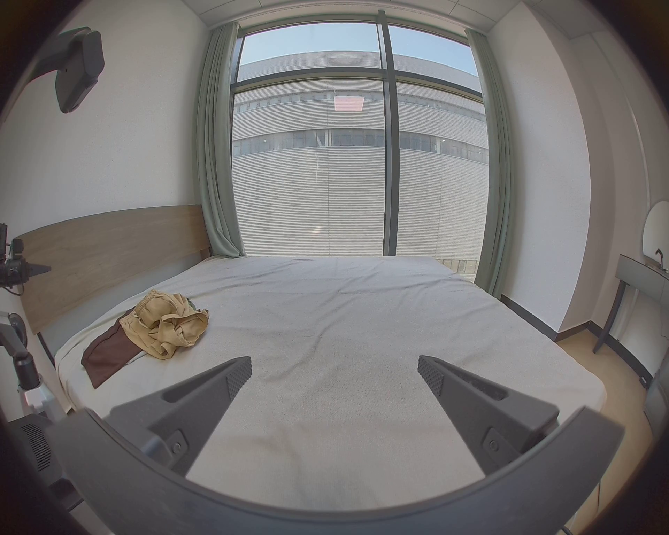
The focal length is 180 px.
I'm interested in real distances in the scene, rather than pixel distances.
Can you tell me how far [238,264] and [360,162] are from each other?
1.283m

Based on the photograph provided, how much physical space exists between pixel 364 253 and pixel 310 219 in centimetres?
56.7

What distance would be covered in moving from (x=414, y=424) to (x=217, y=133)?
1966mm

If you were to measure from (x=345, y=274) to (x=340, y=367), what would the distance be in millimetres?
668

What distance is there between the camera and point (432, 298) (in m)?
0.733

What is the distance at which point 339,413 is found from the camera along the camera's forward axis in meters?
0.292

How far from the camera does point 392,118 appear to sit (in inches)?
44.97

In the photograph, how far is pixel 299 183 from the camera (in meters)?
1.447

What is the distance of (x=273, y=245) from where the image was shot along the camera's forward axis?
5.180 ft

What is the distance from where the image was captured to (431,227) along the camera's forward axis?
143.4 centimetres

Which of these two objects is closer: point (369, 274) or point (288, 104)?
point (369, 274)

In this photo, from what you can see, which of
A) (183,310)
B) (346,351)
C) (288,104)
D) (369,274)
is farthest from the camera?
(288,104)

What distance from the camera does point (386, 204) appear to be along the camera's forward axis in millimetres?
1443

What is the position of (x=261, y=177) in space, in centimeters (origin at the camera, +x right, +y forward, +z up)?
(-63.1, 142.1, 78.5)

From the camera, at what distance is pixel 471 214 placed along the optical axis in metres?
1.372

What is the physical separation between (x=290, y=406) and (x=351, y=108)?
1926 millimetres

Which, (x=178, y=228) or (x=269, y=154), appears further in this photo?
(x=269, y=154)

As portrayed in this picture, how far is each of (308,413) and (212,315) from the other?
535mm

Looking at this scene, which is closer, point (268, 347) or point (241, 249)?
point (268, 347)

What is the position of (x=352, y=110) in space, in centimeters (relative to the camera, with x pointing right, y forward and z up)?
(16.2, 125.8, 135.5)

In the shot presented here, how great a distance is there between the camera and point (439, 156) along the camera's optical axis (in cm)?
125.8

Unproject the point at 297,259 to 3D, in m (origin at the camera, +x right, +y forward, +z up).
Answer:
(-0.281, 1.378, 0.063)

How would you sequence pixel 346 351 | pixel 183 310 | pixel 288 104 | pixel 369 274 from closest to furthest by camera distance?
pixel 346 351, pixel 183 310, pixel 369 274, pixel 288 104
